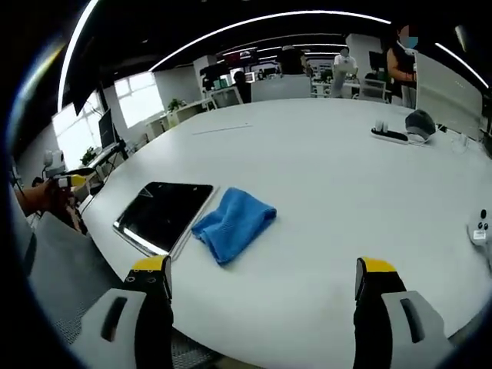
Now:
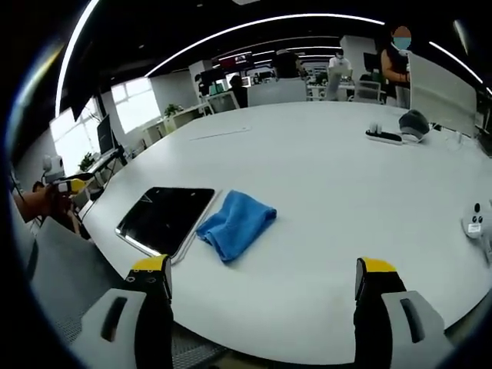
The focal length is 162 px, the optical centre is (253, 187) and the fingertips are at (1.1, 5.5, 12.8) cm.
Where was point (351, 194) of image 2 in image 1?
[355, 194]
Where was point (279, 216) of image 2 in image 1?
[279, 215]
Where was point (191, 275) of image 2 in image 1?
[185, 275]
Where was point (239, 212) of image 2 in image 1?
[237, 211]
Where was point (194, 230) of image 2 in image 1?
[190, 227]
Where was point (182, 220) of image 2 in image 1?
[182, 215]
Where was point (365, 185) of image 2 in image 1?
[370, 186]
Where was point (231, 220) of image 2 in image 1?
[227, 219]
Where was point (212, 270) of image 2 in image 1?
[207, 271]
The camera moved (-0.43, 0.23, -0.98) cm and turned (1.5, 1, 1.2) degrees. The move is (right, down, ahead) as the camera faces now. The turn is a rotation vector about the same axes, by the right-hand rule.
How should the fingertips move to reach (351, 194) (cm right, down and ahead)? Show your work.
Same point in image 1: (355, 194)
Lens distortion: too large to triangulate
Depth: about 21.9 cm
Right of the camera: about 15.2 cm
Down from the camera: about 1.1 cm
Offset = (right, down, depth) - fingertips = (15.2, 1.1, 21.9) - (1.1, 5.5, 12.8) = (14.1, -4.4, 9.1) cm
Between the fingers? no
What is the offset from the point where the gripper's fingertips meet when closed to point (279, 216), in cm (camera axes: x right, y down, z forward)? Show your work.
Same point in image 1: (279, 215)
Lens distortion: small
Corrected for the turn = (279, 215) rotated by (-1.5, -1, -1.2) degrees = (277, 219)
Shift in y = 219 - 216 = 3 px, too small to triangulate
Depth: about 21.9 cm
Right of the camera = (x - centre x) * depth / focal length = (279 - 253) * 21.9 / 162 = 3.5 cm
Down from the camera = (y - centre y) * depth / focal length = (216 - 187) * 21.9 / 162 = 3.9 cm
Offset = (right, down, depth) - fingertips = (3.5, 3.9, 21.9) - (1.1, 5.5, 12.8) = (2.4, -1.6, 9.1) cm
Between the fingers? no
